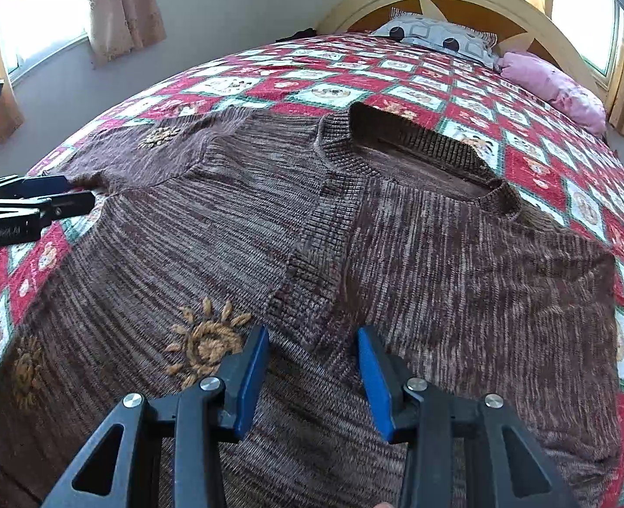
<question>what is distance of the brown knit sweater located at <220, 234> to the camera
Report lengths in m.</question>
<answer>about 0.161 metres</answer>
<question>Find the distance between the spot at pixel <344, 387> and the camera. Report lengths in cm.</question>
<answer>about 10.5 centimetres</answer>
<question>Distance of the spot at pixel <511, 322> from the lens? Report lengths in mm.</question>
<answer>about 113 millimetres</answer>
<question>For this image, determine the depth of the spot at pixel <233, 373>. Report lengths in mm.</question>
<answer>about 78 millimetres</answer>
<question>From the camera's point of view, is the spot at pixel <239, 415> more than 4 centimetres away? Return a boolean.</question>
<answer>true</answer>
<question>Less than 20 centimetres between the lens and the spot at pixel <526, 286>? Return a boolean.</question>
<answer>true</answer>
